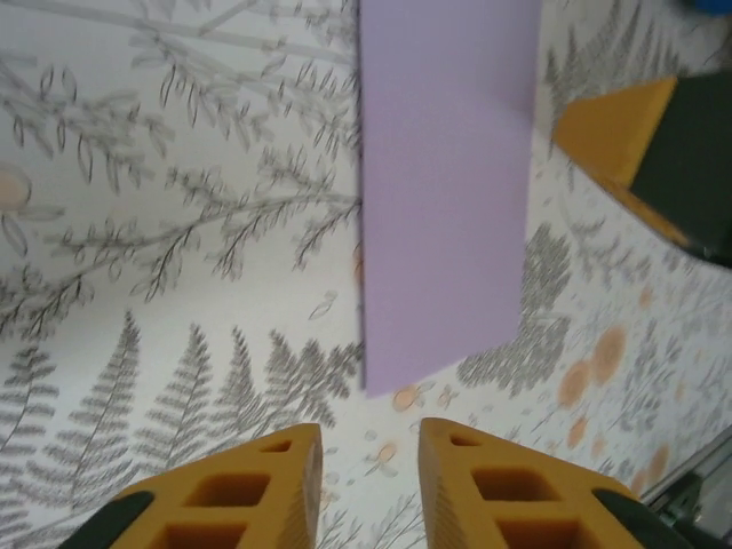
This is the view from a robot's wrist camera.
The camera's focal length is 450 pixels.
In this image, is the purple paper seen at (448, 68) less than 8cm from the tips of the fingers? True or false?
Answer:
False
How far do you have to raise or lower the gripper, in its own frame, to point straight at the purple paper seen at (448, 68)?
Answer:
7.0cm up
